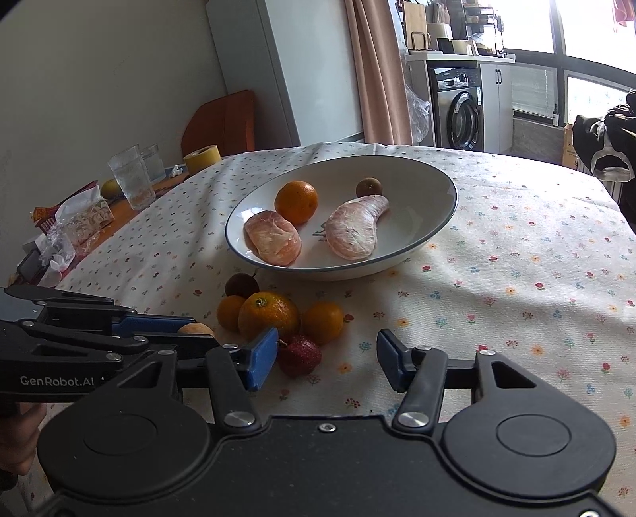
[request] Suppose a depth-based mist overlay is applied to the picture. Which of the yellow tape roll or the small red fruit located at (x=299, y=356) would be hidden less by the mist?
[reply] the small red fruit
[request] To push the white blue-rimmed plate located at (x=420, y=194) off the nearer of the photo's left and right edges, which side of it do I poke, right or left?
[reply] left
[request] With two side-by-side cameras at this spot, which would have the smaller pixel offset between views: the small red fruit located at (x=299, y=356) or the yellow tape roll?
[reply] the yellow tape roll
